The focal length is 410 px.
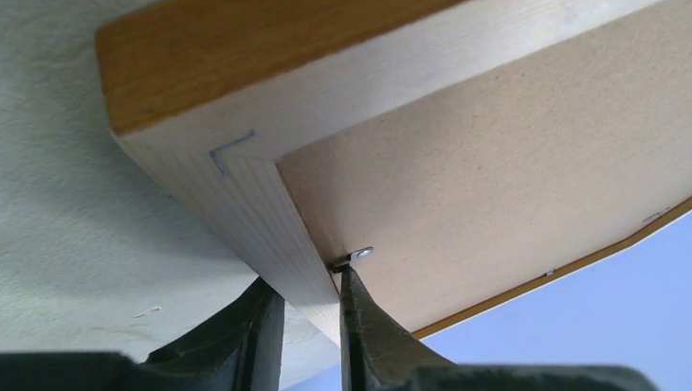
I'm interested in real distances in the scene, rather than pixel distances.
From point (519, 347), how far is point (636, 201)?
335 mm

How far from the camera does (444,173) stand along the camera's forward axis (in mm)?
113

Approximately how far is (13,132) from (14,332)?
3.46 inches

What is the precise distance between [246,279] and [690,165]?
25.5 centimetres

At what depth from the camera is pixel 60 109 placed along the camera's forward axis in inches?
2.40

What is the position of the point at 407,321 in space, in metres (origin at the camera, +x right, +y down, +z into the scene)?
(0.050, 0.104, 0.334)

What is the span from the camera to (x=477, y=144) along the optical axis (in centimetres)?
10.6

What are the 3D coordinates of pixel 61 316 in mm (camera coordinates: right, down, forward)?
(-86, 37, 118)

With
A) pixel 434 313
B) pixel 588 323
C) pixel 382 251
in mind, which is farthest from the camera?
pixel 588 323

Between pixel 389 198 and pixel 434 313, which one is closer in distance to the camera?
pixel 389 198

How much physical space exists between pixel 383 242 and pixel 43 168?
101mm

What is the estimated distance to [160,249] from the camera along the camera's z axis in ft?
0.35

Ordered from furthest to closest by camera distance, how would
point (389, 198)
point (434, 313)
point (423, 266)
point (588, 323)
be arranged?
point (588, 323)
point (434, 313)
point (423, 266)
point (389, 198)

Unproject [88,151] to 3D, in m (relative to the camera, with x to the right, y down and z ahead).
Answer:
(-0.045, -0.008, 0.070)

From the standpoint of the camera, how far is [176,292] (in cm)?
13.4

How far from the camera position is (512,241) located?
0.743ft

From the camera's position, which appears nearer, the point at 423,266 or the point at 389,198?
the point at 389,198

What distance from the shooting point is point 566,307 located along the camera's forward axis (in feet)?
1.74

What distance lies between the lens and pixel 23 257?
0.287ft

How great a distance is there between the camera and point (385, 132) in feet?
0.28

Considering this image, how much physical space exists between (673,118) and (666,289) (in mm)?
467
